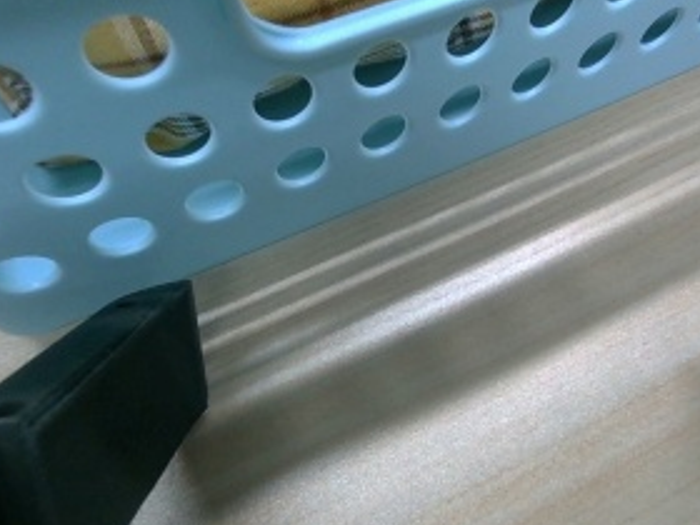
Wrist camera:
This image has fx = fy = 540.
Which one is less deep in the scene, the spot at pixel (83, 431) or the spot at pixel (381, 36)?
spot at pixel (83, 431)
Using depth, how far is the spot at pixel (83, 431) from the spot at pixel (518, 181) in inches?
5.2
What's the distance from my viewpoint to the spot at pixel (518, 181) in inches?
6.3
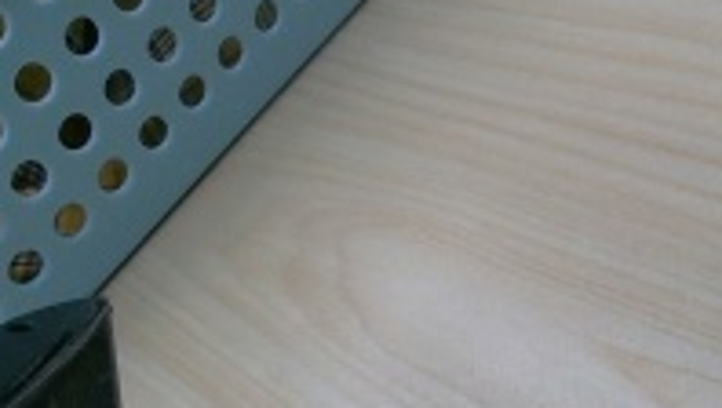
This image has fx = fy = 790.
Which one is less deep in the scene, the spot at pixel (494, 194) or the spot at pixel (300, 111)?
spot at pixel (494, 194)
Using depth, how far is the spot at pixel (457, 315) from the spot at pixel (224, 67) in inches?
3.9
What's the distance from my viewpoint to the spot at pixel (103, 20) in inches?
7.2
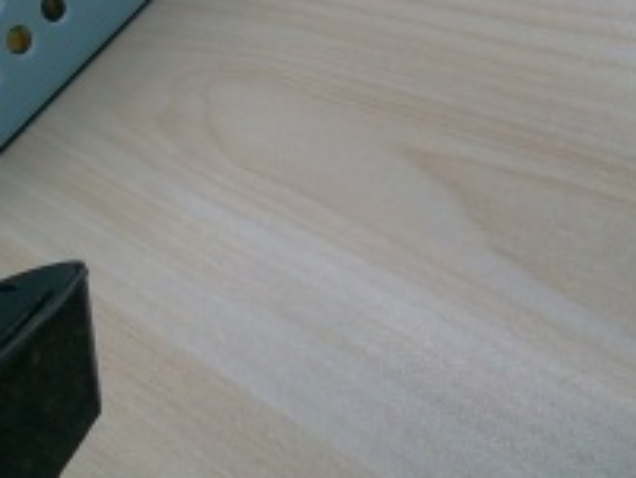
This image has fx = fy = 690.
Which one is less deep in the scene, the spot at pixel (365, 83) or the spot at pixel (517, 375)?
spot at pixel (517, 375)
Using depth, how far is the spot at pixel (365, 83) from the spot at pixel (58, 20) in inches?
4.0
What's the distance from my viewpoint to the spot at pixel (169, 406) in inches?
5.9
